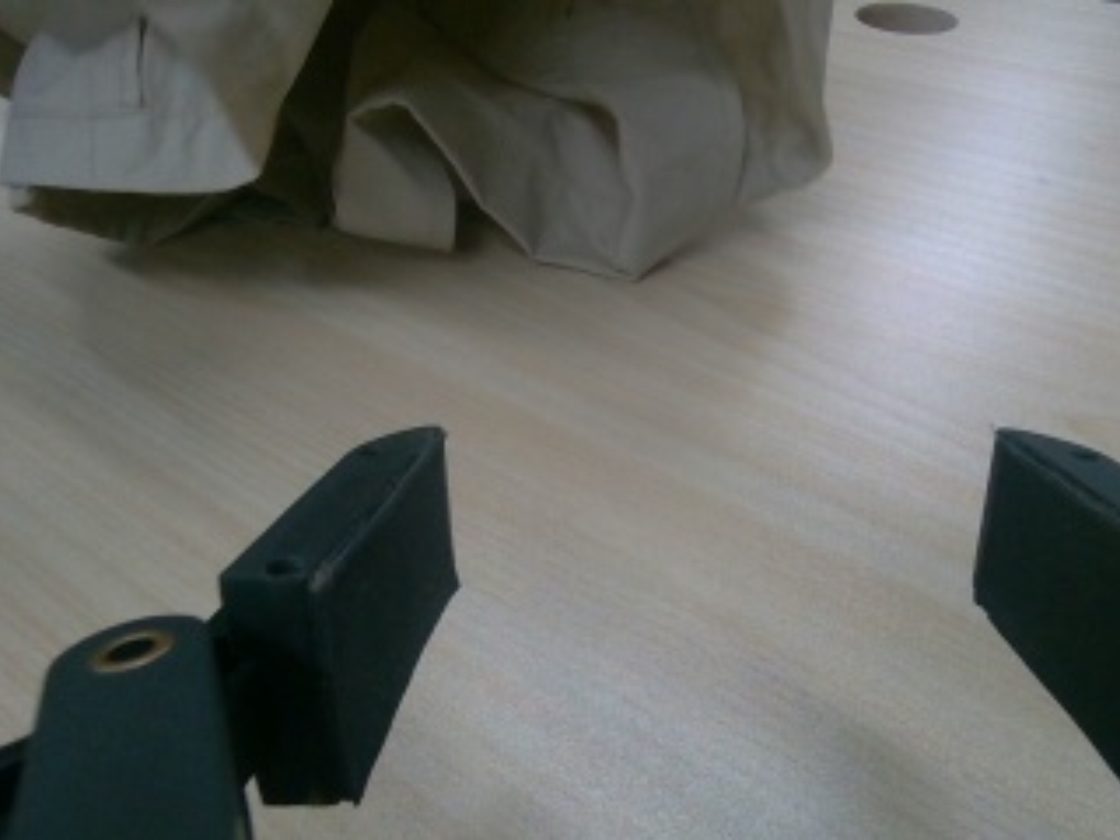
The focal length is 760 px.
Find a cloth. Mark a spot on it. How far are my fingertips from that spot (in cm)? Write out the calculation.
Where the fingertips would meet: pixel (703, 465), depth: about 11.2 cm
Cloth: pixel (568, 120), depth: about 21.1 cm
Ahead = object depth - fingertip depth = 21.1 - 11.2 = 9.9 cm
Right of the fingertips: about -2.9 cm
Down from the fingertips: about -9.0 cm
Total distance = sqrt(ahead^2 + right^2 + down^2) = sqrt(9.9^2 + (-2.9)^2 + (-9.0)^2) = 13.7 cm
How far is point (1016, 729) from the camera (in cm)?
12.2
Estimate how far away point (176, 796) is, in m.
0.05
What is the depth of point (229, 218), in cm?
23.8
